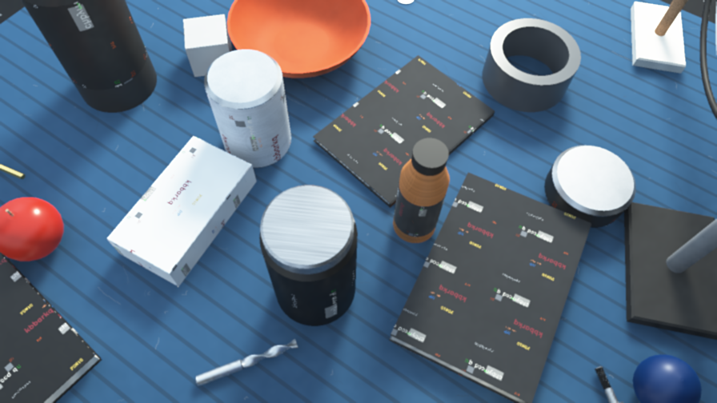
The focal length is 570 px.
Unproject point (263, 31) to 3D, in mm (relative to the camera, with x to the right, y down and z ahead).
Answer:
(-118, -212, 707)

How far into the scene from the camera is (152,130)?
0.640 meters

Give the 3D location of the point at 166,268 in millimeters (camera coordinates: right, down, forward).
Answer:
(-177, 62, 522)

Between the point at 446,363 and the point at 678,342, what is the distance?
22.3 centimetres

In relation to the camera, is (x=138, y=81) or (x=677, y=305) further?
(x=138, y=81)

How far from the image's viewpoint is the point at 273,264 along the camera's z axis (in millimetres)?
431

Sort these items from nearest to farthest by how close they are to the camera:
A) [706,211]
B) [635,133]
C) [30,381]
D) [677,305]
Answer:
1. [30,381]
2. [677,305]
3. [706,211]
4. [635,133]

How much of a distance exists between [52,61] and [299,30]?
30.2 centimetres

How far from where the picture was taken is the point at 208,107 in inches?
25.87

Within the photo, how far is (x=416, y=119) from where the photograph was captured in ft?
2.108

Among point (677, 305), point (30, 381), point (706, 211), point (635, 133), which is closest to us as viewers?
point (30, 381)

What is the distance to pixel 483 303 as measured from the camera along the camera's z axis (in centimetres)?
52.8

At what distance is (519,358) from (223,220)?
0.314 m

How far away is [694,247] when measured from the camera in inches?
20.16

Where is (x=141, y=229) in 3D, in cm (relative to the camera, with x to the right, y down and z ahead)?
(-20.7, 2.7, 54.0)

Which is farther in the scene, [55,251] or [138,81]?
[138,81]

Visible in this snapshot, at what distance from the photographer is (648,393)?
474 mm

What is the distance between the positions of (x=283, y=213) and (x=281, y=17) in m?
0.380

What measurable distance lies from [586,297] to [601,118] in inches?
8.92

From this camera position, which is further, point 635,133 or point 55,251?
point 635,133

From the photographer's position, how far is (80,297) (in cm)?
54.4

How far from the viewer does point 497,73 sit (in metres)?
0.642

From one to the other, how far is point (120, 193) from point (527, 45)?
1.644 feet
